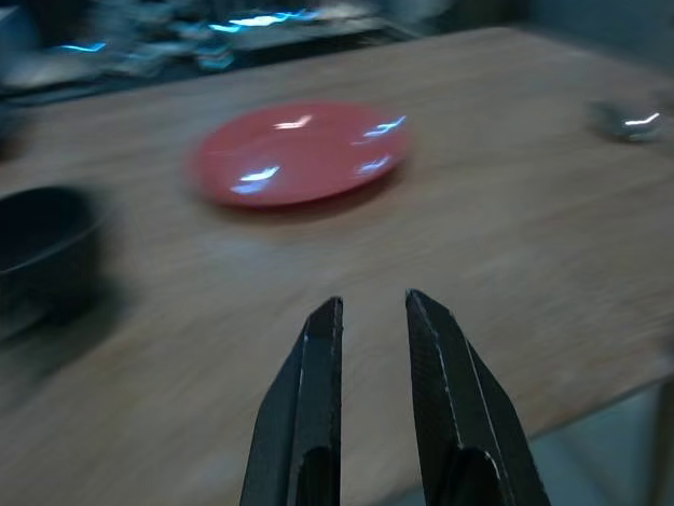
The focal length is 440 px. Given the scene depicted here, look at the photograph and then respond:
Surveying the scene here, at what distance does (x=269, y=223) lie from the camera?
12.61 inches

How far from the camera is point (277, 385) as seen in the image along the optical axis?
7.8 centimetres

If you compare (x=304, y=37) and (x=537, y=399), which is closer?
(x=537, y=399)

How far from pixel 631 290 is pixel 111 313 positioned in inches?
11.56

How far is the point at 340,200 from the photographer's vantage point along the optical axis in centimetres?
33.6

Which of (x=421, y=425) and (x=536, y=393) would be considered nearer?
(x=421, y=425)

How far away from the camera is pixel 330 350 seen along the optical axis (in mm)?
82

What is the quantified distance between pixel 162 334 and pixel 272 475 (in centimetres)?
20.5

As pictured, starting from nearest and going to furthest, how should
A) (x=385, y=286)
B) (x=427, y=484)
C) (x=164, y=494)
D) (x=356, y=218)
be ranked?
1. (x=427, y=484)
2. (x=164, y=494)
3. (x=385, y=286)
4. (x=356, y=218)

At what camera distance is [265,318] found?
249 millimetres

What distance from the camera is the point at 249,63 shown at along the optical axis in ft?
2.569

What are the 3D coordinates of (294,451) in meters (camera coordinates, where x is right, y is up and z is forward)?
(-0.006, -0.028, 0.064)

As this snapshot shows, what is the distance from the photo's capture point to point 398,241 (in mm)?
292

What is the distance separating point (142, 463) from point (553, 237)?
25.7cm

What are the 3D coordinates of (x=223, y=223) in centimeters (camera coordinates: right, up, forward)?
(-8.1, 2.1, 32.5)

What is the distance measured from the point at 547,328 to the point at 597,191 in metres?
0.145

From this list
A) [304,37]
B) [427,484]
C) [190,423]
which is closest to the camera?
[427,484]

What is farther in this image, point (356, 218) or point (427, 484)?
point (356, 218)

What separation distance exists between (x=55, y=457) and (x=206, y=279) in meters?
0.117

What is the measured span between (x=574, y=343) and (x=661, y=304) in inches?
2.27

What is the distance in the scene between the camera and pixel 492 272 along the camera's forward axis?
0.262 metres

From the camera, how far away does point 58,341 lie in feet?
0.815

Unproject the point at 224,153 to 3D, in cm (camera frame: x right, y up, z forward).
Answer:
(-9.9, 8.8, 39.7)
